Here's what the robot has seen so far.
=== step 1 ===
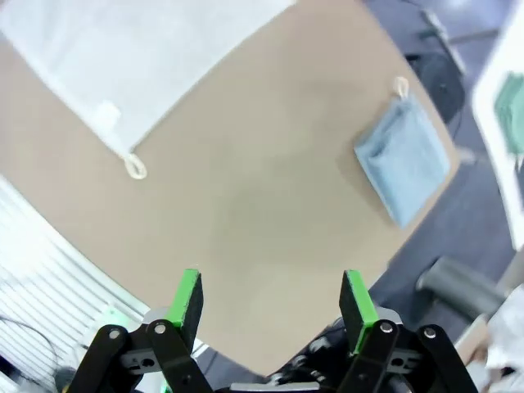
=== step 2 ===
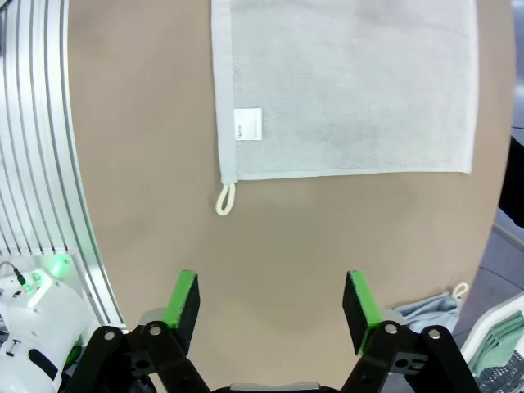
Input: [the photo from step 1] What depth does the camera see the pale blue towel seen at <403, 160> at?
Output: 456 millimetres
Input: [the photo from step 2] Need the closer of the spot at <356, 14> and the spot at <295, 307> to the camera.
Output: the spot at <356, 14>
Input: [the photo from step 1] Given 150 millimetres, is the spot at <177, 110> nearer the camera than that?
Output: no
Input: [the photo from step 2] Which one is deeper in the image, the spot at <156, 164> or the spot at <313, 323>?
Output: the spot at <313, 323>
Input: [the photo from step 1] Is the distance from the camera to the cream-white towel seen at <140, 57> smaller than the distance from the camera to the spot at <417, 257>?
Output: yes
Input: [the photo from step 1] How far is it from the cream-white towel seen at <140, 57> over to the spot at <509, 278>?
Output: 3532 millimetres
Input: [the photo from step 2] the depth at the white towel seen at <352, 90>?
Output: 286 millimetres
